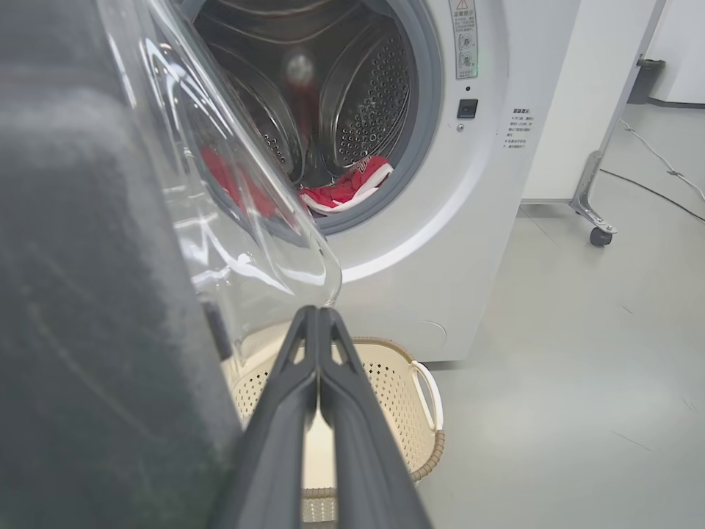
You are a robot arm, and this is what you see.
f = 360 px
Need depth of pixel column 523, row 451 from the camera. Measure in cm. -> 55.8
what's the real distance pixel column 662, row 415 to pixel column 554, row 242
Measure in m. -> 0.578
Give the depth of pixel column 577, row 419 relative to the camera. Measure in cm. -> 60.8
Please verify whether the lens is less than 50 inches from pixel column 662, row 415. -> yes
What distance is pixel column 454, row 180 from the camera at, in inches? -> 18.8
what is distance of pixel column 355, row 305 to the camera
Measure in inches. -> 22.0
